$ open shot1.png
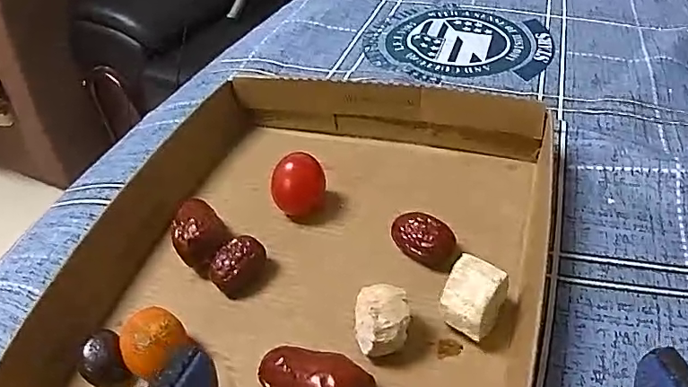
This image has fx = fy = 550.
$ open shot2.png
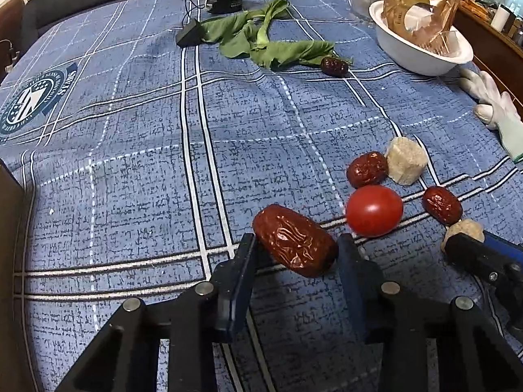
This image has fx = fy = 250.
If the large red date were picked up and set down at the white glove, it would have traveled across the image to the right.
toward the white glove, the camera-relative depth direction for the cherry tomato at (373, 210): farther
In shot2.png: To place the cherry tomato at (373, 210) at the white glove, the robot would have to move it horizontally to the right in the image.
